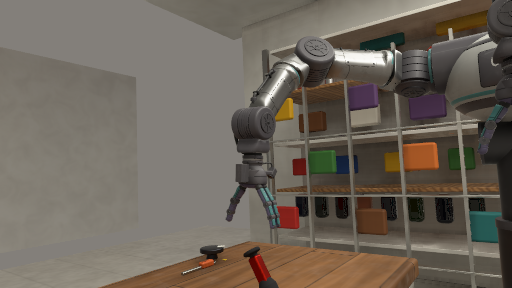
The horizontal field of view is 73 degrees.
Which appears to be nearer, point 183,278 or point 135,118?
point 183,278

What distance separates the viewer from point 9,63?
18.208 ft

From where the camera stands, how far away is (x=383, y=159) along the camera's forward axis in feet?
11.311

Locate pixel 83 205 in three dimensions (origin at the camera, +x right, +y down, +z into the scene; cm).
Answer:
(-314.8, 112.2, 632.0)

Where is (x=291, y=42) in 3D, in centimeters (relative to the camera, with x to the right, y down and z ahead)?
(47.4, -135.4, 461.9)

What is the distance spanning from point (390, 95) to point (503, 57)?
3.150 metres

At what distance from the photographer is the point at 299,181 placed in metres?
4.466

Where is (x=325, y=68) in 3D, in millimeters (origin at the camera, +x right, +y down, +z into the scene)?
(144, -156, 718)

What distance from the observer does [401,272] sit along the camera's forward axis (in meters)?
0.841

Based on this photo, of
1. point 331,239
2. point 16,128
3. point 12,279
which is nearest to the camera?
point 331,239

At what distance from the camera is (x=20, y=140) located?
5.586 metres

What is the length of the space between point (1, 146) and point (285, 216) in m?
4.920

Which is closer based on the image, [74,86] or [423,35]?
[423,35]

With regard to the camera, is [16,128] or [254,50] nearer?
[254,50]

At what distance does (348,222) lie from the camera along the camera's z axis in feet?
11.917

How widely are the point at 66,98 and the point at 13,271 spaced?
3184 millimetres

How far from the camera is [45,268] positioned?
4213 mm

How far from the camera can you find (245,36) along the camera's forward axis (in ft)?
16.686

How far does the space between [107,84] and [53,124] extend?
1.350 meters

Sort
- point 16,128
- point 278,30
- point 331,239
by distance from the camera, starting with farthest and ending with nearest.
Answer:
1. point 16,128
2. point 278,30
3. point 331,239

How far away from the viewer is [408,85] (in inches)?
29.63

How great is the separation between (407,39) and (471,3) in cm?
71.5

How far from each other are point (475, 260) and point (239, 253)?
2.754 m
